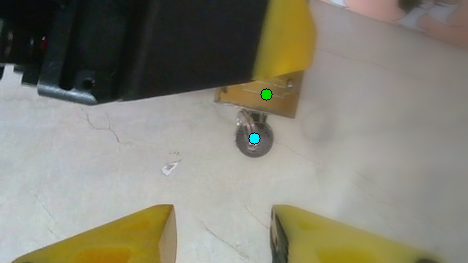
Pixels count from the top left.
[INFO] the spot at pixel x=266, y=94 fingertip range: 0.050 m
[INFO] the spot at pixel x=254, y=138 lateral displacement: right by 0.012 m
